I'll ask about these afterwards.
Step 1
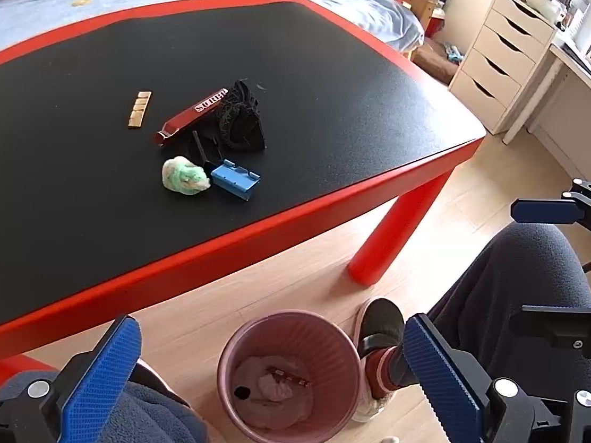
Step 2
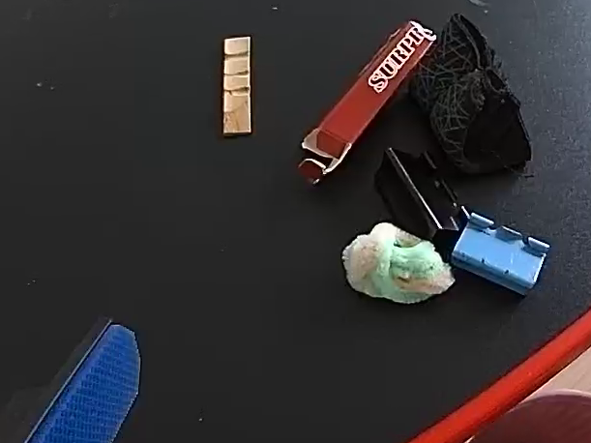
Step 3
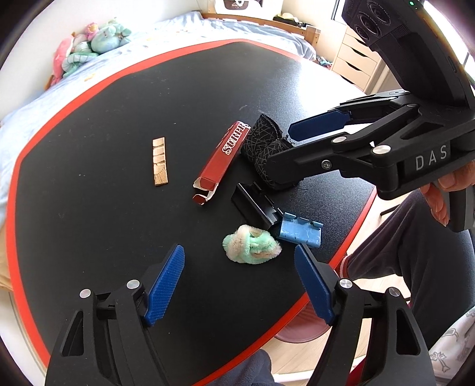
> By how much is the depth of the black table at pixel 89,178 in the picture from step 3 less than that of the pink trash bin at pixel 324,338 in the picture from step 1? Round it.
35cm
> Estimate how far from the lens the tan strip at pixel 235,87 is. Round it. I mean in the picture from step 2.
26cm
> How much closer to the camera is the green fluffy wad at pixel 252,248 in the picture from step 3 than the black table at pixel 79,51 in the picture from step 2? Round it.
16cm
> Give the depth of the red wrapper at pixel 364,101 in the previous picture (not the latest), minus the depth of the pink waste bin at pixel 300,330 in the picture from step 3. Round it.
-12cm
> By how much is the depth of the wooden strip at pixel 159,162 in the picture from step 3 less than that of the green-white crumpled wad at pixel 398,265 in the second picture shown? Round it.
5cm
